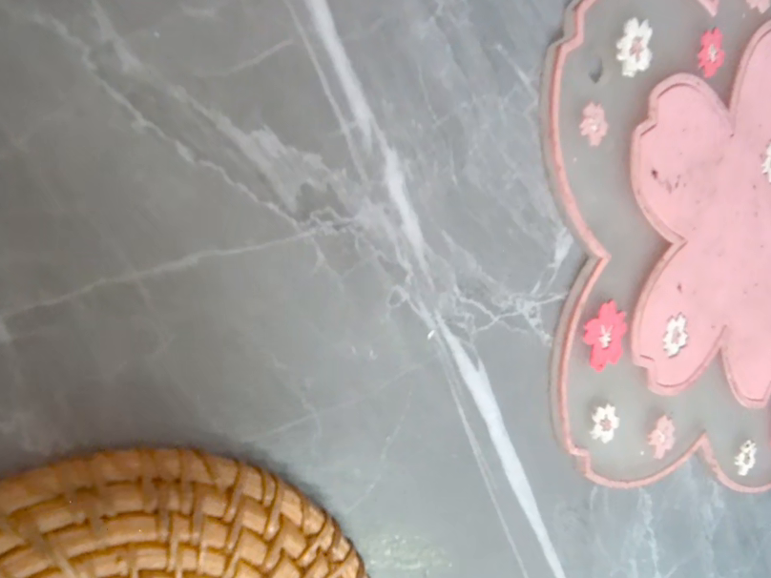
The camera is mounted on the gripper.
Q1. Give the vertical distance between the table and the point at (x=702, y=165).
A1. Its height is 0.0 inches.

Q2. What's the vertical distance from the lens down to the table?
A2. The camera is at 4.6 inches.

